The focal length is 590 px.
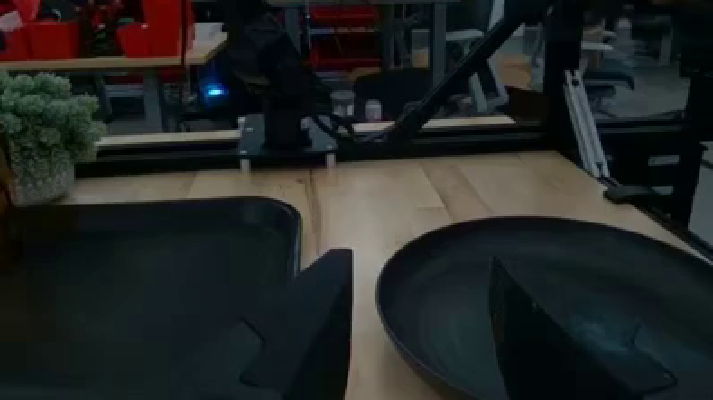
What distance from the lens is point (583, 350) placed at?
2.74 inches

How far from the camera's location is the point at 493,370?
1.217ft

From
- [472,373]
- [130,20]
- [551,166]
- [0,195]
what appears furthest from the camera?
[130,20]

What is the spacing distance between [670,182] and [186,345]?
2.338ft

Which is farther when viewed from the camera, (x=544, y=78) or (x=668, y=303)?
(x=544, y=78)

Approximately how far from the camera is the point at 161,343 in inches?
16.19

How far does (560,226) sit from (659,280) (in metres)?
0.09

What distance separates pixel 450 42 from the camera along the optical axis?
2.53 metres

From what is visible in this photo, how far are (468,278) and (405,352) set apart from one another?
0.417ft

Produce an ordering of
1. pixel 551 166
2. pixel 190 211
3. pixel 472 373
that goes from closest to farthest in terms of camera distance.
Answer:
pixel 472 373
pixel 190 211
pixel 551 166

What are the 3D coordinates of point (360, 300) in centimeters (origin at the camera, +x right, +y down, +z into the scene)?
(0.3, 7.7, 45.4)

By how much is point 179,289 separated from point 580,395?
1.453ft

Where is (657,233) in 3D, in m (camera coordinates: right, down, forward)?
(0.289, 0.032, 0.549)

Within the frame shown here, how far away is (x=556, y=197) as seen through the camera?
2.100ft

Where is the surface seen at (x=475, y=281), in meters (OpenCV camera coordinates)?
(0.093, 0.064, 0.456)

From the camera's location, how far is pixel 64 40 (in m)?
2.08

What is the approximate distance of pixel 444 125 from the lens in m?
0.86

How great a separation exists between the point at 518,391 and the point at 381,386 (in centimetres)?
28.2

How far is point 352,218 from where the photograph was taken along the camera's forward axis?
602mm

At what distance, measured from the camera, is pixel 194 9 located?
2426mm

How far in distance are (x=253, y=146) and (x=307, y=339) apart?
2.321 feet

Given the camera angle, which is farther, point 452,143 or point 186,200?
point 452,143

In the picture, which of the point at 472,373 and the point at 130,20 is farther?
the point at 130,20
